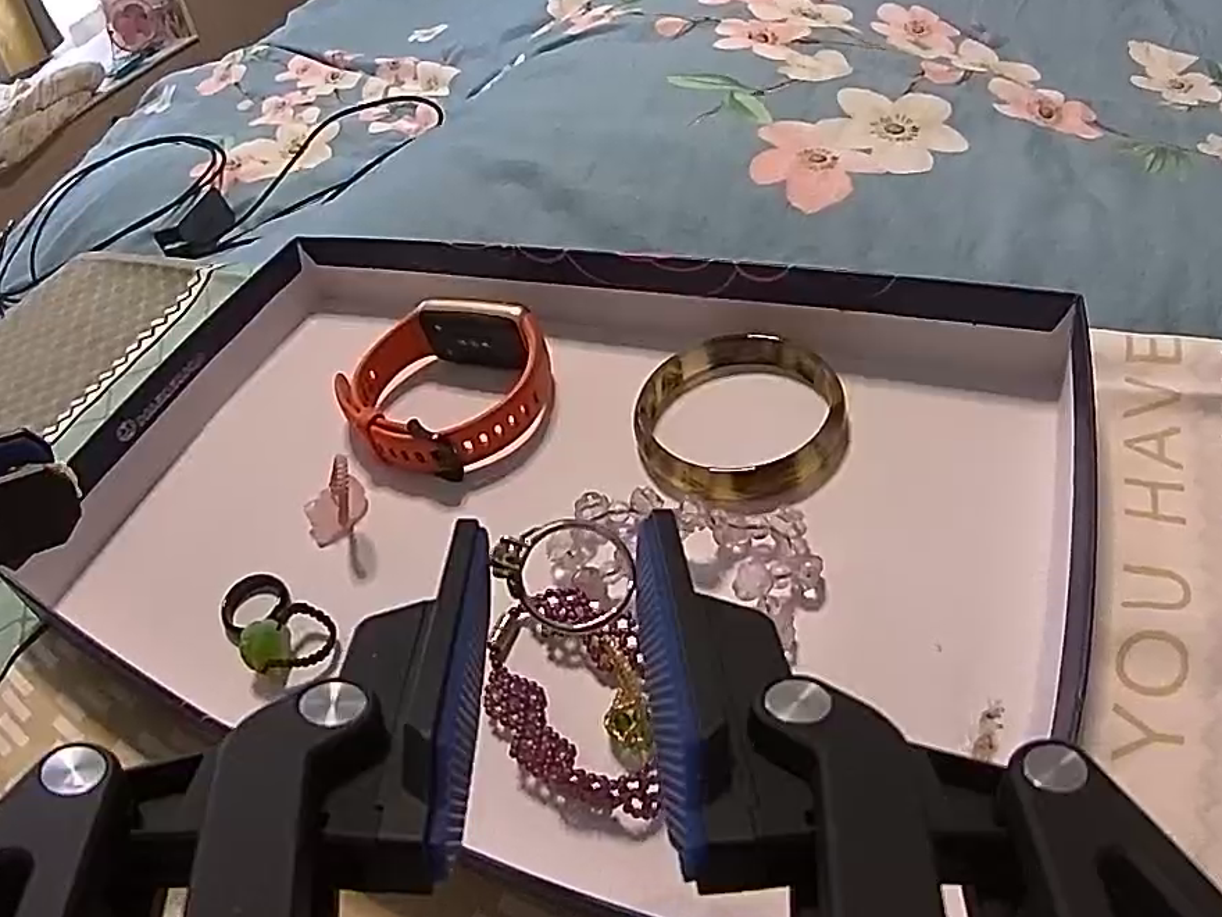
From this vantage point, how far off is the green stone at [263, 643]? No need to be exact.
210 millimeters.

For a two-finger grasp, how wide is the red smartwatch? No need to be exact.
Just about 66 millimeters.

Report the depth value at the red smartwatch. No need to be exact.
Somewhere near 281 millimeters.

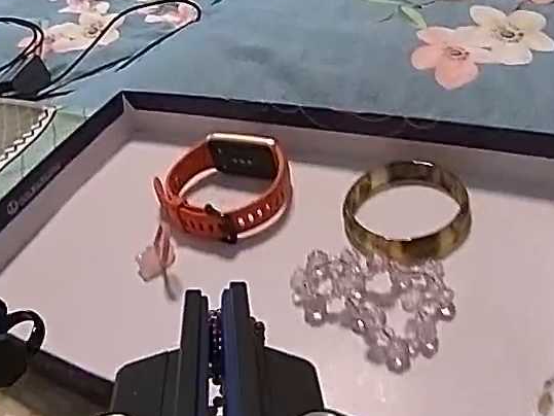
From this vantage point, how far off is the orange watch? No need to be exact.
340 millimeters.

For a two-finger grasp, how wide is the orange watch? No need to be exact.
Just about 69 millimeters.

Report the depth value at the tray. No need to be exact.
Somewhere near 208 millimeters.

